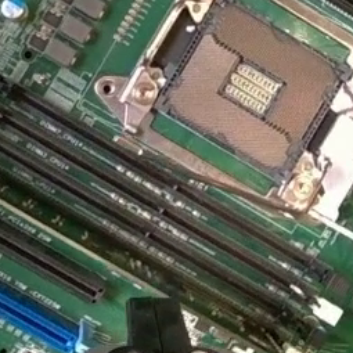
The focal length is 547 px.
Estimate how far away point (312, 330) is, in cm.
19.6
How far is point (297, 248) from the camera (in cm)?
20.9
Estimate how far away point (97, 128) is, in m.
0.207
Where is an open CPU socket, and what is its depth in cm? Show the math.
Pixel: (252, 85)
Edge pixels: (202, 177), (300, 2)
Size in the image = sqrt((300 - 202)**2 + (177 - 2)**2) = 201 px
Real size ~ 7.8 cm
Depth = focal length * real size / size in the image = 547 * 7.8 / 201 = 21.2 cm
